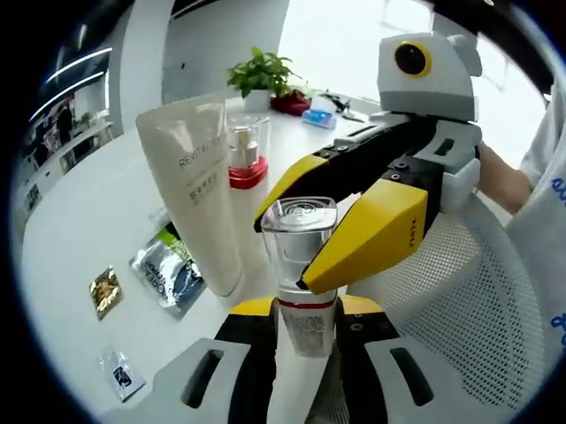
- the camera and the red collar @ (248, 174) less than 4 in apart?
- No.
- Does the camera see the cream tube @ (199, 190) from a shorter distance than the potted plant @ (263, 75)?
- Yes.
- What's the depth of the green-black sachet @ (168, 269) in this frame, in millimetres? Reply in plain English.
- Looking through the camera, the green-black sachet @ (168, 269) is about 181 mm away.
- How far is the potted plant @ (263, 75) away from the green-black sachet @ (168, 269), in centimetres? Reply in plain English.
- The vector from the potted plant @ (263, 75) to the green-black sachet @ (168, 269) has a length of 88.6 cm.
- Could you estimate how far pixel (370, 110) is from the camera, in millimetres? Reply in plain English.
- The distance between the lens and pixel (370, 110) is 1682 mm.
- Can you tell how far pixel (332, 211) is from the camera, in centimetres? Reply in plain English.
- From the viewpoint of this photo, pixel (332, 211) is 7.1 cm away.
